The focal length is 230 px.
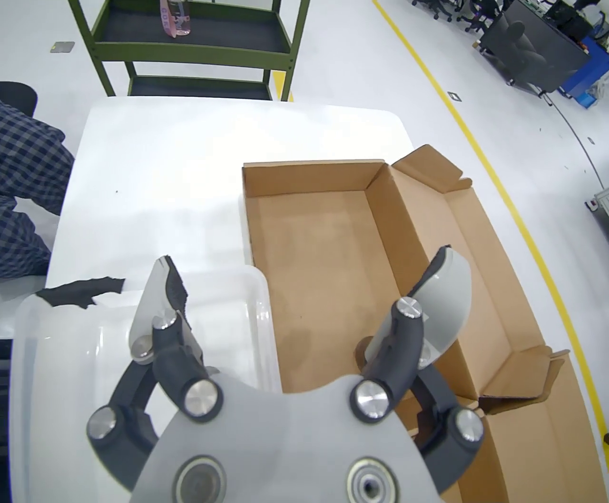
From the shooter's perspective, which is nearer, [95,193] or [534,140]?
[95,193]

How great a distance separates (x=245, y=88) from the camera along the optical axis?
109.3 centimetres

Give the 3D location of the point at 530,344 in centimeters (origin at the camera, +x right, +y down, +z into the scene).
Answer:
(38.5, 16.9, 33.7)

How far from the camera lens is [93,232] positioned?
285 mm

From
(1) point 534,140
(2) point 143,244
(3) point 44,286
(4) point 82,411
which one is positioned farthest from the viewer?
(1) point 534,140

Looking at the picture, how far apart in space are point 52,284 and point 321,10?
8.988 ft

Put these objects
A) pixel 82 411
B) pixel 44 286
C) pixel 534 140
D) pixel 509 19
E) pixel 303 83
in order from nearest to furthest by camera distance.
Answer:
pixel 82 411 < pixel 44 286 < pixel 303 83 < pixel 534 140 < pixel 509 19

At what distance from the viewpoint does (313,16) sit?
1.84 metres

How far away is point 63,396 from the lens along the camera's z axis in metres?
0.21

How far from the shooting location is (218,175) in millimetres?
349

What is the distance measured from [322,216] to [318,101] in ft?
4.40

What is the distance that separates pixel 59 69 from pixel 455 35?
3721mm

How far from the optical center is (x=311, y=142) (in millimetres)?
408

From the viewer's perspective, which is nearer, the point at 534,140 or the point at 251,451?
the point at 251,451

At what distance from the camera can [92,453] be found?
0.657ft

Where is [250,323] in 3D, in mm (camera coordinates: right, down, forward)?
(-56, 99, 275)

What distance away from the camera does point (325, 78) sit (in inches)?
59.12

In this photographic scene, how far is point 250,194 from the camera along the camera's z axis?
0.33 m

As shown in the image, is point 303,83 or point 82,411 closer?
point 82,411

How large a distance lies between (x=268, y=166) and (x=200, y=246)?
13.8 cm

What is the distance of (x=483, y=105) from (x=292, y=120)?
238.3 centimetres

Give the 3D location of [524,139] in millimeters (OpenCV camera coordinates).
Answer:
(1969, -872, 1784)

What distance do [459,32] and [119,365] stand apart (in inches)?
162.90
